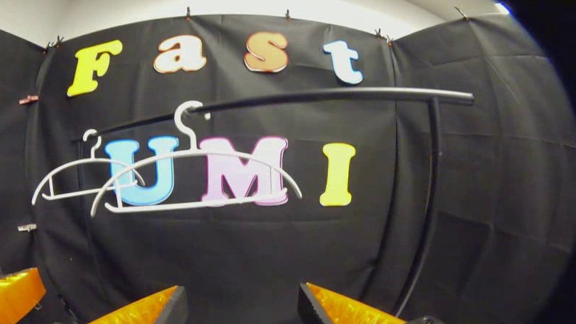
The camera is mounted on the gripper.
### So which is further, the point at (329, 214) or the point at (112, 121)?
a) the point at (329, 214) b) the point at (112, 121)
a

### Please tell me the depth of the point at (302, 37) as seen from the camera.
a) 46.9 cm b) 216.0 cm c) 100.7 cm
c

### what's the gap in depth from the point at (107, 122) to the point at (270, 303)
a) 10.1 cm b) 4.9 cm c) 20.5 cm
c

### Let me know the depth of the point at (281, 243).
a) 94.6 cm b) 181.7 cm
a

